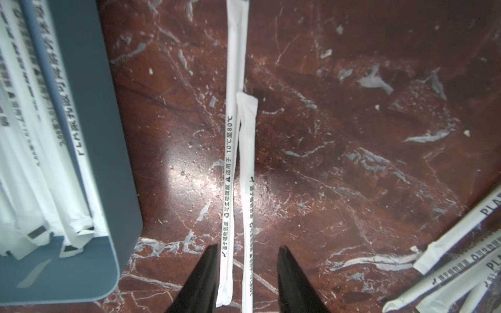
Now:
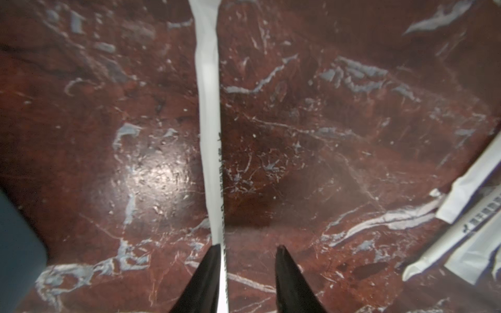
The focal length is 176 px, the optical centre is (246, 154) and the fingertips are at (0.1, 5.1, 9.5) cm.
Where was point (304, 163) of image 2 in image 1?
[324, 207]
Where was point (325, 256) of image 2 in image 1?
[325, 277]
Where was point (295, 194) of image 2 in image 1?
[313, 226]
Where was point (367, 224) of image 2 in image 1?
[360, 260]
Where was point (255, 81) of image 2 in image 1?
[304, 151]
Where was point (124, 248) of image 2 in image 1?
[190, 236]
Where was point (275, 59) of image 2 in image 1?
[319, 141]
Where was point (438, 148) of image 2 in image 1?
[419, 217]
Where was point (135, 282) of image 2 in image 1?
[188, 262]
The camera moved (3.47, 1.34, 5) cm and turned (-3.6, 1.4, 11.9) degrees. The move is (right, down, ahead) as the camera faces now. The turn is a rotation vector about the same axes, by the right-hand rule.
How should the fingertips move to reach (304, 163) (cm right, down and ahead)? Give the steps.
Same point in image 1: (324, 207)
Lens distortion: small
With the camera's turn undone = (324, 207) rotated by (3.6, -1.4, -11.9) degrees = (326, 178)
Disparity in x = 326 - 304 = 22 px
Pixels from centre = 326 - 246 = 80 px
Depth = (focal length × move right - pixels from centre × move ahead) / disparity = (176 × 3.47 - 80 × 5) / 22 = (610.72 - 400) / 22 = 210.72 / 22 = 9.6 cm
Right of the camera = (x - centre x) × depth / focal length = (304 - 246) × 9.6 / 176 = 3.2 cm
Down from the camera = (y - centre y) × depth / focal length = (163 - 154) × 9.6 / 176 = 0.5 cm
Offset = (right, down, depth) - fingertips = (3.2, 0.5, 9.6) - (0.1, 5.1, 9.5) = (3.1, -4.6, 0.1) cm
Would closing now pinch that exact spot? no
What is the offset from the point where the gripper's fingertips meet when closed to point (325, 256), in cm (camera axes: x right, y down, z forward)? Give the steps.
Same point in image 1: (325, 277)
Lens distortion: small
With the camera's turn undone = (325, 277) rotated by (3.6, -1.4, -11.9) degrees = (338, 243)
Disparity in x = 338 - 325 = 13 px
Pixels from centre = 338 - 246 = 92 px
Depth = (focal length × move right - pixels from centre × move ahead) / disparity = (176 × 3.47 - 92 × 5) / 13 = (610.72 - 460) / 13 = 150.72 / 13 = 11.6 cm
Right of the camera ≈ 5.2 cm
Down from the camera ≈ 6.3 cm
Offset = (right, down, depth) - fingertips = (5.2, 6.3, 11.6) - (0.1, 5.1, 9.5) = (5.1, 1.2, 2.1) cm
Would closing now pinch that exact spot? no
